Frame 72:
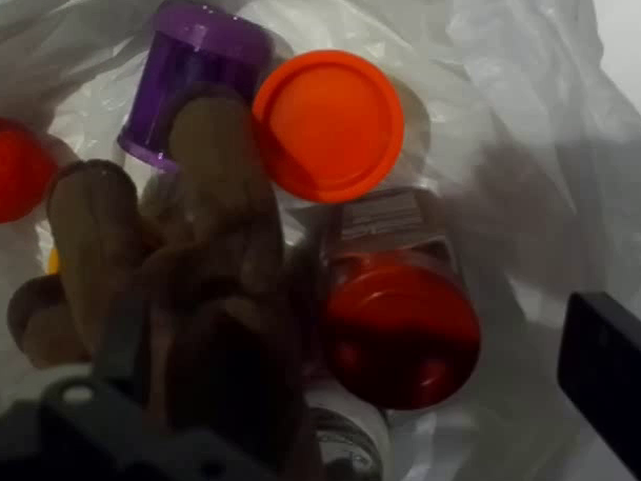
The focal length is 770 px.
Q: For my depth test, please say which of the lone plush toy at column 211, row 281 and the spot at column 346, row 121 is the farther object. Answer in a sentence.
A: Of the lone plush toy at column 211, row 281 and the spot at column 346, row 121, the more remote from the camera is the spot at column 346, row 121.
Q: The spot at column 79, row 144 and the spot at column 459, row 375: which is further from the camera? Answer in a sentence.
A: Of the two, the spot at column 79, row 144 and the spot at column 459, row 375, the farther is the spot at column 79, row 144.
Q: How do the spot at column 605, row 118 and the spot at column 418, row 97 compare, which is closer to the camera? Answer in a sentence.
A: Depth-wise, of the spot at column 605, row 118 and the spot at column 418, row 97, the nearer is the spot at column 605, row 118.
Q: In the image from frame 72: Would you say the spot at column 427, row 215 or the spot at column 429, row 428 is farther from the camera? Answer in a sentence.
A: When the spot at column 427, row 215 and the spot at column 429, row 428 are compared by camera distance, the farther is the spot at column 429, row 428.
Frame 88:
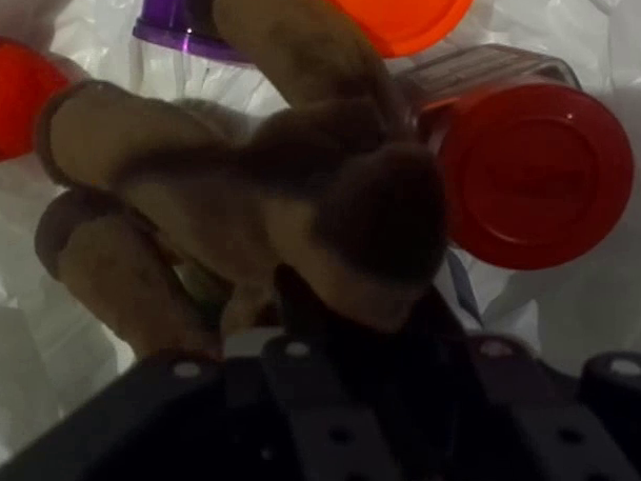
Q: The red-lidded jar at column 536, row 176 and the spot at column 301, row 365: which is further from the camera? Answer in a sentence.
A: Depth comparison of the red-lidded jar at column 536, row 176 and the spot at column 301, row 365: the farther is the red-lidded jar at column 536, row 176.
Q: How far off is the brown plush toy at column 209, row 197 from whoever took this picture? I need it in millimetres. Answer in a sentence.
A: From the viewpoint of this photo, the brown plush toy at column 209, row 197 is 166 mm away.
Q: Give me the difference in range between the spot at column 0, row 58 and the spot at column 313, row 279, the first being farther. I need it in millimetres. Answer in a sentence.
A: In this image, the spot at column 0, row 58 is behind the spot at column 313, row 279 by roughly 99 mm.
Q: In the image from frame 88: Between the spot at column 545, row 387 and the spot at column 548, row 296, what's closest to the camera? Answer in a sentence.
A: Of the spot at column 548, row 296 and the spot at column 545, row 387, the one nearer the lens is the spot at column 545, row 387.
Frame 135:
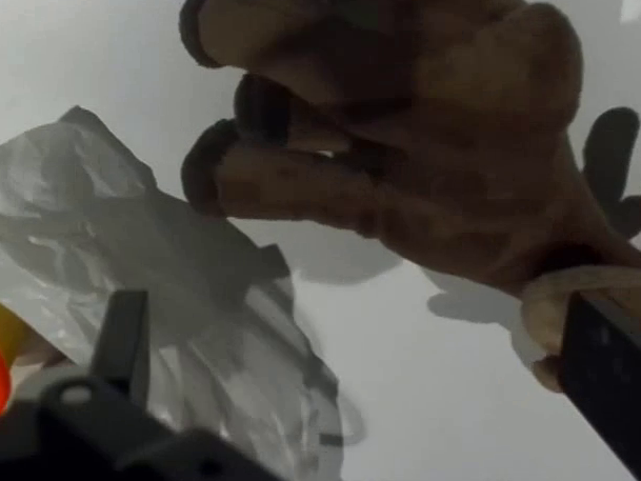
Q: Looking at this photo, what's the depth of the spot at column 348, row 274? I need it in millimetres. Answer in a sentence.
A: The distance from the camera to the spot at column 348, row 274 comes out to 323 mm.
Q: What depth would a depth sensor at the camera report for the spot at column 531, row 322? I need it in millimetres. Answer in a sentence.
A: Looking through the camera, the spot at column 531, row 322 is about 245 mm away.
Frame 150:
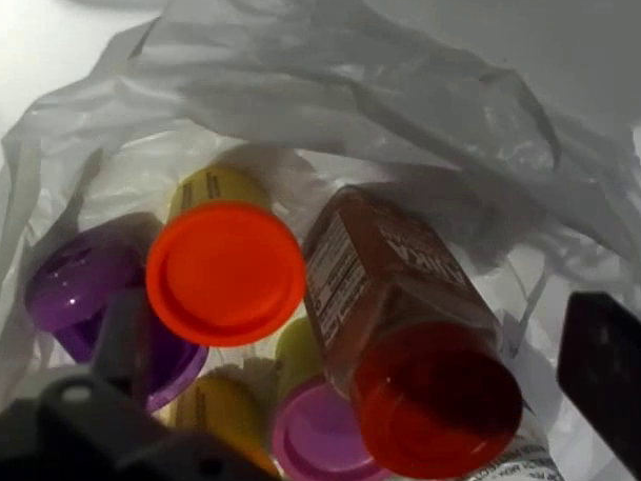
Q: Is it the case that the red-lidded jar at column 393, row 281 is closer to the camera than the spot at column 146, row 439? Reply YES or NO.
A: NO
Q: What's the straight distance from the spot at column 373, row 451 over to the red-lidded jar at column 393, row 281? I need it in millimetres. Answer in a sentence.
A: Between the spot at column 373, row 451 and the red-lidded jar at column 393, row 281, the distance is 49 mm.
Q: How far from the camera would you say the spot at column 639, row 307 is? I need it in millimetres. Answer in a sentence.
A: Looking through the camera, the spot at column 639, row 307 is about 282 mm away.
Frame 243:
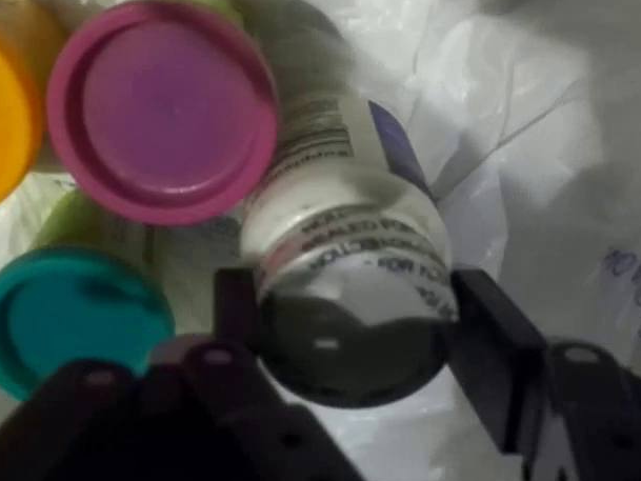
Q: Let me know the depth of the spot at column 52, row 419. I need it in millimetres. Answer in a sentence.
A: Measured from the camera, the spot at column 52, row 419 is 104 mm away.
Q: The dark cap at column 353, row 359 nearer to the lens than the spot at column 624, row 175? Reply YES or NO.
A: YES
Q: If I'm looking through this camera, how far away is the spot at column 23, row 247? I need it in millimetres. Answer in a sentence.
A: The distance between the lens and the spot at column 23, row 247 is 233 mm.
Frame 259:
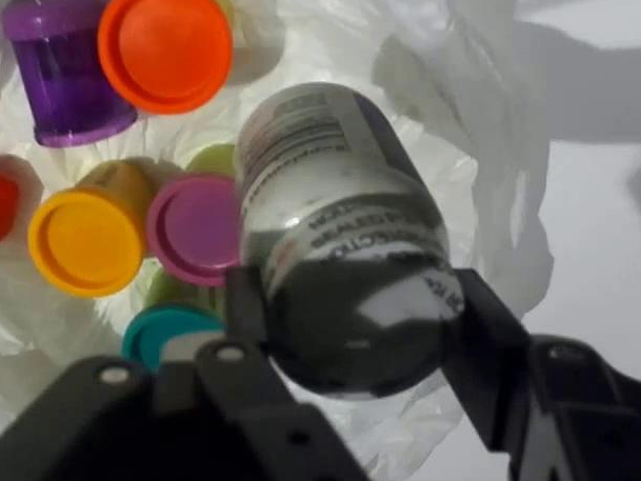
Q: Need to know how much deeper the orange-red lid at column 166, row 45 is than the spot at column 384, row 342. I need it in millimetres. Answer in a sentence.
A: The orange-red lid at column 166, row 45 is more remote from the camera than the spot at column 384, row 342 by 121 mm.
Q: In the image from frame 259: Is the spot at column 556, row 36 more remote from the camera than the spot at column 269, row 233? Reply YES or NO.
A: YES
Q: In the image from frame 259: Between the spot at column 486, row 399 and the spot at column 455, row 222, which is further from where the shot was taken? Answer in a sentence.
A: Measured from the camera, the farther of the spot at column 455, row 222 and the spot at column 486, row 399 is the spot at column 455, row 222.
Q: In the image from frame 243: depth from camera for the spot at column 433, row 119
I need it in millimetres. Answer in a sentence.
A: Relative to the camera, the spot at column 433, row 119 sits at a depth of 213 mm.
